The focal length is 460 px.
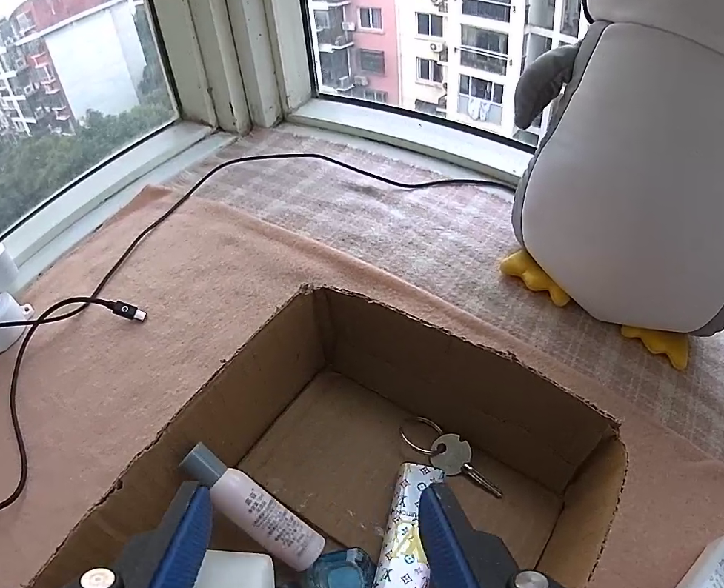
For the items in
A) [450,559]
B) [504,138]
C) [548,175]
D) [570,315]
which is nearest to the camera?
[450,559]

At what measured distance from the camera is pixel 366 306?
21.7 centimetres

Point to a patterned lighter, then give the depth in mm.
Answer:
(404,548), 170 mm

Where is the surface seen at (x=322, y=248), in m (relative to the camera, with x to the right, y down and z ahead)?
(-0.028, -0.034, 0.335)

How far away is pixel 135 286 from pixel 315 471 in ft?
0.699

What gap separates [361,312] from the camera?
0.221m

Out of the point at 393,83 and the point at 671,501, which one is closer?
the point at 671,501

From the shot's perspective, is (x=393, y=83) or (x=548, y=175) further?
(x=393, y=83)

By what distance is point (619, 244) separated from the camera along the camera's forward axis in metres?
0.248

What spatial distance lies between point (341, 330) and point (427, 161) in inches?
10.24

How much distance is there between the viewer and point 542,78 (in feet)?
0.885

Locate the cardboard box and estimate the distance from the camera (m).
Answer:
(586,526), 0.151 m

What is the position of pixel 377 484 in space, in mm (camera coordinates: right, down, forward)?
(9, 92, 208)

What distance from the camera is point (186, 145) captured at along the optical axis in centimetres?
47.4

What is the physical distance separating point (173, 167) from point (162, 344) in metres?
0.253

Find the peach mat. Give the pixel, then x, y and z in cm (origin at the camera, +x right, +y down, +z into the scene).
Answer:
[164, 378], at (-12.3, 5.0, 26.3)

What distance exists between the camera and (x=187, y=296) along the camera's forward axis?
0.313 m

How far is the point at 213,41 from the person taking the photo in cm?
42.2

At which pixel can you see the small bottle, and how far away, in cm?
(264, 515), 16.9 cm

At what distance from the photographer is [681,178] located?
0.208 metres

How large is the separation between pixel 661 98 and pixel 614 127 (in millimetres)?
36
